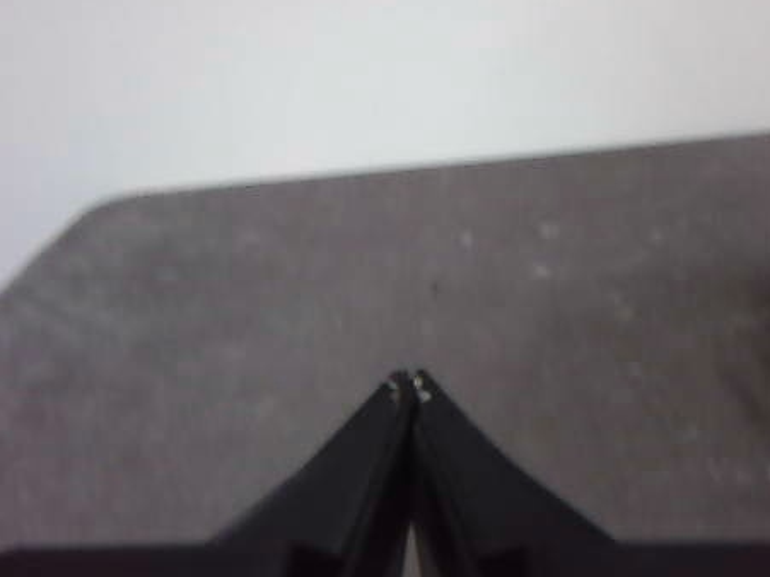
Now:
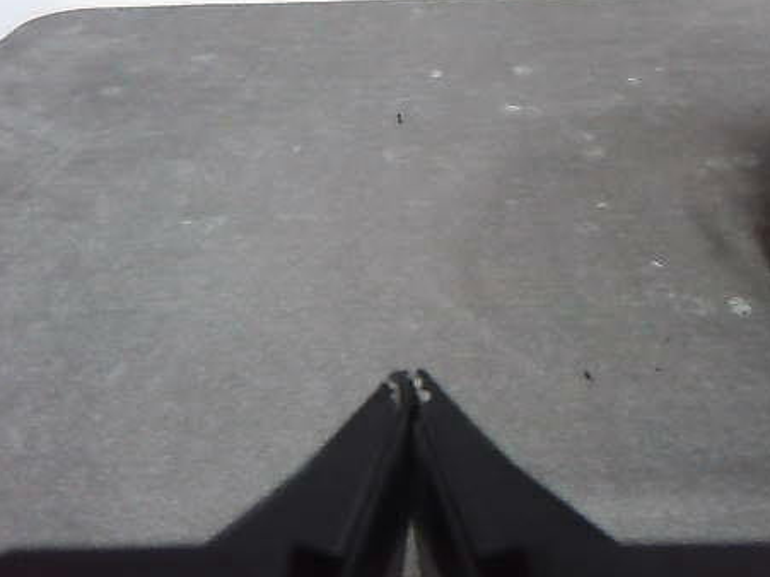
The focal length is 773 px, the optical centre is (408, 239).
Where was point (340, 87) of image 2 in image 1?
[378, 259]
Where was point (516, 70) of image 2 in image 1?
[543, 232]
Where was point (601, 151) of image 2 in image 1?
[630, 312]
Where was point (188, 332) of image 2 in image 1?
hidden
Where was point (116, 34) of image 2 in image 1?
[171, 217]
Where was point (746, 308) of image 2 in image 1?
out of view
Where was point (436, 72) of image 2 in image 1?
[467, 238]
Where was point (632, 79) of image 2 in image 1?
[655, 235]
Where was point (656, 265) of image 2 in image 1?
[693, 433]
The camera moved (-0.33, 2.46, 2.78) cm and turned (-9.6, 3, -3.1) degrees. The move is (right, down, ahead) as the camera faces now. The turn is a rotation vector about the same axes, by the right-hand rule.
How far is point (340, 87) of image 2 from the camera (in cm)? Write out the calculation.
Match in image 1: (378, 259)
Lens distortion: small
Without the rotation = (378, 259) rotated by (9.6, -3, 3.1) degrees = (339, 126)
Shift in y = 126 - 87 = 39 px
Pixels from centre = 126 - 239 = -113 px
Depth = (focal length * move down - pixels from centre * move ahead) / shift = (773 * 2.46 - (-113) * 2.78) / 39 = (1901.58 - (-314.14)) / 39 = 2215.72 / 39 = 56.8 cm
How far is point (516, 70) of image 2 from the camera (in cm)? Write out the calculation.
Match in image 1: (543, 232)
Lens distortion: small
Without the rotation = (543, 232) rotated by (9.6, -3, 3.1) degrees = (507, 108)
Shift in y = 108 - 70 = 38 px
Pixels from centre = 108 - 239 = -131 px
Depth = (focal length * move down - pixels from centre * move ahead) / shift = (773 * 2.46 - (-131) * 2.78) / 38 = (1901.58 - (-364.18)) / 38 = 2265.76 / 38 = 59.6 cm
